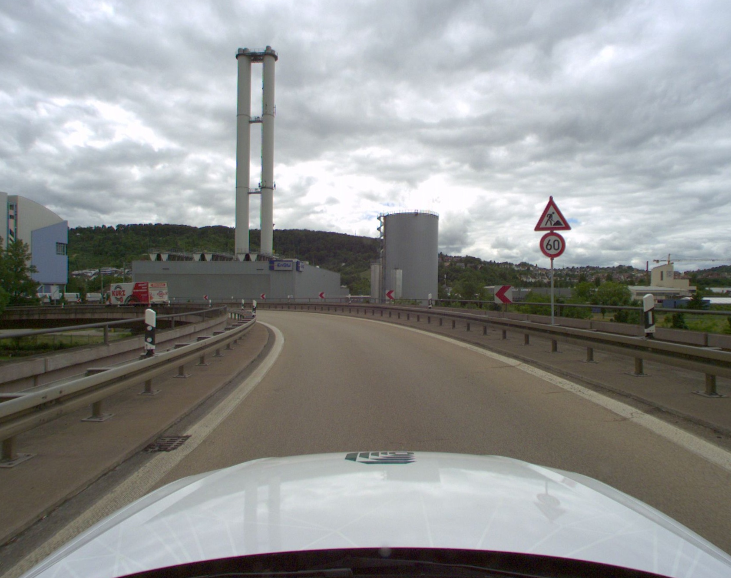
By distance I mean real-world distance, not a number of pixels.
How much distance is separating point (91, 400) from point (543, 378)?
639 cm

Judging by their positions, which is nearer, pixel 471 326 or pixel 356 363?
pixel 356 363

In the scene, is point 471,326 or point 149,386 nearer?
point 149,386

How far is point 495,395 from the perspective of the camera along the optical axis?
603cm

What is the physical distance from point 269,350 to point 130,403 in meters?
6.46

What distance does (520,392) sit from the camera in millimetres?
6000

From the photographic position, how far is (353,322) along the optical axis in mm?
22311

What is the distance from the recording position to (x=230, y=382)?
7694 mm

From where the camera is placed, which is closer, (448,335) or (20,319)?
(448,335)

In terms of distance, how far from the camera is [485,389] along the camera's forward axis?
6429 mm

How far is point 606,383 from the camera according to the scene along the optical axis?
6.20 meters

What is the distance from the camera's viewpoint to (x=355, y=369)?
8561 mm

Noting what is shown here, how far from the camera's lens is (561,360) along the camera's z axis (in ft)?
26.9

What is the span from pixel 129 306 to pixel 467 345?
5071 centimetres

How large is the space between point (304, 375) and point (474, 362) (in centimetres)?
353

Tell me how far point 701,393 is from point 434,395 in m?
3.45

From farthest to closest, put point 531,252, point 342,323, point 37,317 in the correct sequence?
point 37,317 → point 342,323 → point 531,252

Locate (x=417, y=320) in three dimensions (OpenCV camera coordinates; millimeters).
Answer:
(2557, 1529, 20629)

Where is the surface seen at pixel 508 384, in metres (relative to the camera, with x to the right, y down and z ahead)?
(2.31, 1.52, 6.73)

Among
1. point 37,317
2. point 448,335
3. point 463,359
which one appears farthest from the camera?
point 37,317

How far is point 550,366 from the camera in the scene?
7.85m

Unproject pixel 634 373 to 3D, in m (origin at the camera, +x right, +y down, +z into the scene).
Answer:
(4.34, 1.34, 6.70)

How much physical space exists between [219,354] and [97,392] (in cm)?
605
